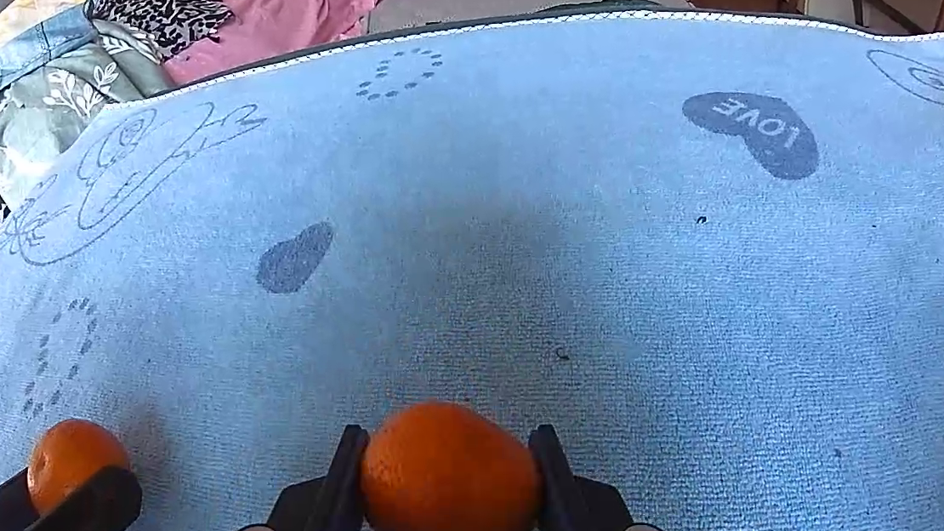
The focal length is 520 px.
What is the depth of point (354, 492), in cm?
9.7
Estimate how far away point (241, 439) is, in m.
0.157
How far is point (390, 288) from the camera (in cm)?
18.5
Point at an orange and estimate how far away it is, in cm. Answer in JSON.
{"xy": [448, 488], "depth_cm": 9.2}
